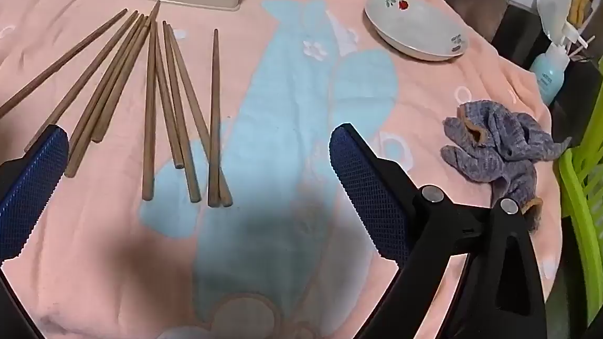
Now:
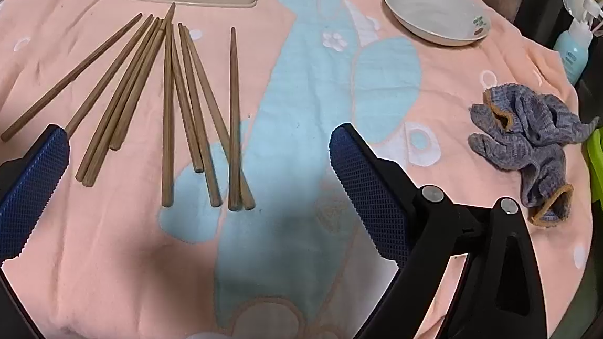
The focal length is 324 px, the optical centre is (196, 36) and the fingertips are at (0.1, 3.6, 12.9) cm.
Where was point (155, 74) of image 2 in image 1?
[138, 70]
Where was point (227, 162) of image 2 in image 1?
[207, 160]
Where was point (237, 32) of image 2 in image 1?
[220, 34]
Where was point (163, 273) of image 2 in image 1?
[143, 266]
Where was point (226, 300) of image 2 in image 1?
[205, 295]
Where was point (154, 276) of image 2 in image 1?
[134, 269]
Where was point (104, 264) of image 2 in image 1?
[86, 255]
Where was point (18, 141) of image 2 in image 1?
[0, 129]
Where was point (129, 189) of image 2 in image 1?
[110, 182]
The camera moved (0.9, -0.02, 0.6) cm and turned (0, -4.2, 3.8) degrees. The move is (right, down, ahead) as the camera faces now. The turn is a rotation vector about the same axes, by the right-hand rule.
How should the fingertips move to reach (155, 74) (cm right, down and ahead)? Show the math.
Match in image 1: (138, 70)
Lens distortion: too large to triangulate
Estimated depth ≈ 32.7 cm
Right of the camera = (x − centre x) × depth / focal length = (155 − 196) × 32.7 / 324 = -4.1 cm
Down from the camera = (y − centre y) × depth / focal length = (74 − 36) × 32.7 / 324 = 3.8 cm
From the fingertips = (right, down, depth) − fingertips = (-4.1, 3.8, 32.7) − (0.1, 3.6, 12.9) = (-4.2, 0.2, 19.8) cm
Is that point where the fingertips would close? no
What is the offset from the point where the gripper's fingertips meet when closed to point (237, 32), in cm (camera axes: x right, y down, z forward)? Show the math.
Match in image 1: (220, 34)
Lens distortion: small
With the camera's turn undone = (220, 34) rotated by (0, 4.2, -3.8) degrees = (244, 32)
Parallax in x = 244 − 237 = 7 px, too small to triangulate
Estimated depth ≈ 39.1 cm
Right of the camera = (x − centre x) × depth / focal length = (237 − 196) × 39.1 / 324 = 4.9 cm
Down from the camera = (y − centre y) × depth / focal length = (32 − 36) × 39.1 / 324 = -0.5 cm
From the fingertips = (right, down, depth) − fingertips = (4.9, -0.5, 39.1) − (0.1, 3.6, 12.9) = (4.8, -4.1, 26.2) cm
Is that point where the fingertips would close? no
